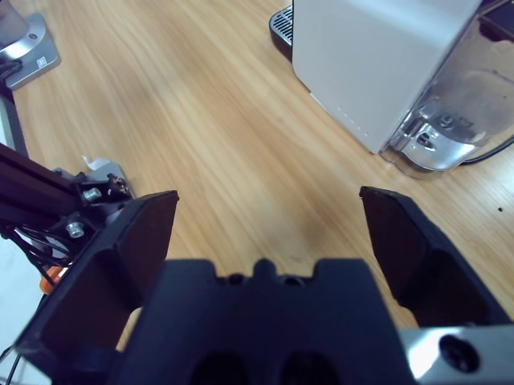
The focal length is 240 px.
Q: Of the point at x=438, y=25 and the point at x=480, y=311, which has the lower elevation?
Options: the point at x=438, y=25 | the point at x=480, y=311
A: the point at x=438, y=25
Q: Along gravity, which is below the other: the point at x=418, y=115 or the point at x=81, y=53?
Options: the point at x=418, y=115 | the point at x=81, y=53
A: the point at x=81, y=53
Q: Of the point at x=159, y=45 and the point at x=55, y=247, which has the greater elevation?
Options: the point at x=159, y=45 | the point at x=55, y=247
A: the point at x=55, y=247
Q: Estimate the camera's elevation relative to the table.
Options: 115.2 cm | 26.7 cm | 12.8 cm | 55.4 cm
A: 26.7 cm
